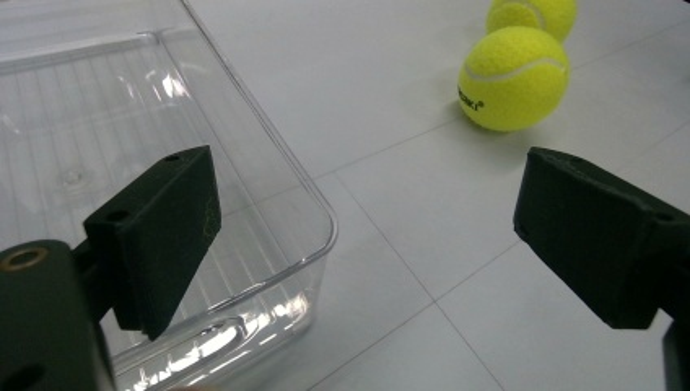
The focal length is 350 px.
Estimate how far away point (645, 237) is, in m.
0.063
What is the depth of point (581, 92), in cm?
29.6
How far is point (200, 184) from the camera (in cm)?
8.9
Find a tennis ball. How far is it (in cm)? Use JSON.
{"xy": [516, 69], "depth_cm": 20.5}
